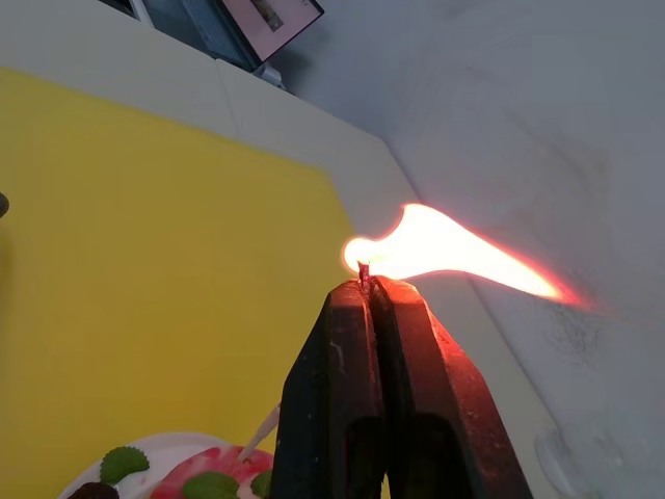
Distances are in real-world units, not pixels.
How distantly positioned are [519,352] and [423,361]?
0.59 meters

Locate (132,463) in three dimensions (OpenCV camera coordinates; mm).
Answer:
(-83, 88, 164)

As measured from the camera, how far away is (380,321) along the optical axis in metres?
0.08

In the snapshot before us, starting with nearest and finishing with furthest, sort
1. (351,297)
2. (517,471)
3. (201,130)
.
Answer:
(517,471)
(351,297)
(201,130)

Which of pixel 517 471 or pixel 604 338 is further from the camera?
pixel 604 338

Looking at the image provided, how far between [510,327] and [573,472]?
0.21 m

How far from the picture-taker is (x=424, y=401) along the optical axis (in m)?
0.06

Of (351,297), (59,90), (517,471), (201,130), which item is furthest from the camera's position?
(201,130)

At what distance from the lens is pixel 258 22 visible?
102.3 centimetres

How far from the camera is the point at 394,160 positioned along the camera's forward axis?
0.77m

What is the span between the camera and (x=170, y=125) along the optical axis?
0.39 meters

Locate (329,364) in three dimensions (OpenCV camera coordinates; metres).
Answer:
(-0.001, 0.019, 0.066)

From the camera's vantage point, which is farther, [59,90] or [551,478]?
[551,478]

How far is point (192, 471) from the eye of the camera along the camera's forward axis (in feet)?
0.51

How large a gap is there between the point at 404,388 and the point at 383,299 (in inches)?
0.81

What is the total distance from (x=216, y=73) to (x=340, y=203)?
24.3 cm

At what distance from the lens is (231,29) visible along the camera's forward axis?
1.04m

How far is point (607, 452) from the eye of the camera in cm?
46.2

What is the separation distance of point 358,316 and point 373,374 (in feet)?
0.04

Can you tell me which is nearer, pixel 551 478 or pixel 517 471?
pixel 517 471

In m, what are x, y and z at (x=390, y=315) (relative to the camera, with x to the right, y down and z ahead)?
(0.010, 0.012, 0.074)

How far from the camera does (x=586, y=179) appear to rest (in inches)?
22.07
